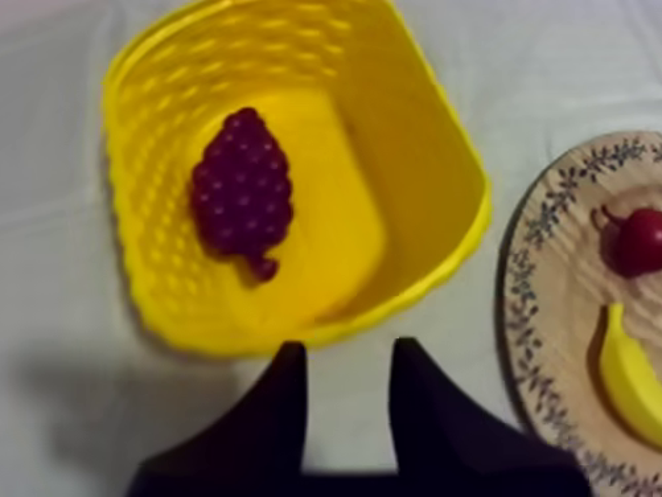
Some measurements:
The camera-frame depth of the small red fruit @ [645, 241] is 32 cm.
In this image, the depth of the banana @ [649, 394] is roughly 29 cm.
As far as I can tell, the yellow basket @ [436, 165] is 30 cm from the camera.
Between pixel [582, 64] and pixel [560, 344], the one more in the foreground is pixel [560, 344].
